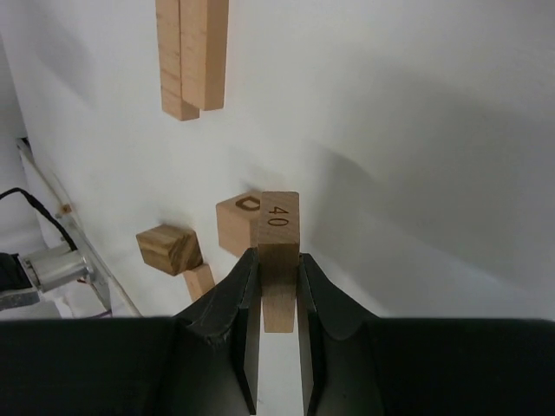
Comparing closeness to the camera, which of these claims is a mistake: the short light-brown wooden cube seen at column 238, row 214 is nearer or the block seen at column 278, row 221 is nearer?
the short light-brown wooden cube is nearer
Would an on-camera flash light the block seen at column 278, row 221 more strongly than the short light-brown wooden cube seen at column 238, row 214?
yes
